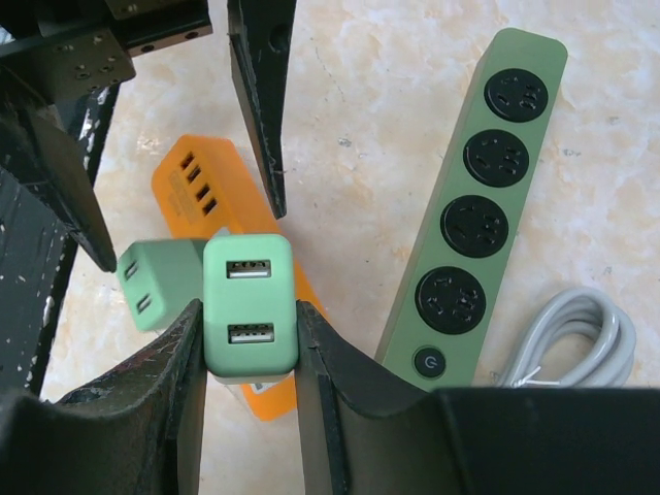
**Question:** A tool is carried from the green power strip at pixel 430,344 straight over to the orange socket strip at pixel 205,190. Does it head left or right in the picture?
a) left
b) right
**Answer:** a

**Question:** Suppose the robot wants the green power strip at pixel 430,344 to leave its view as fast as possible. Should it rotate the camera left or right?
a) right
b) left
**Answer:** b

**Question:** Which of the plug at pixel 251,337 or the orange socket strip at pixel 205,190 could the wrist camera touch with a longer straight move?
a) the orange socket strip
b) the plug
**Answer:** a

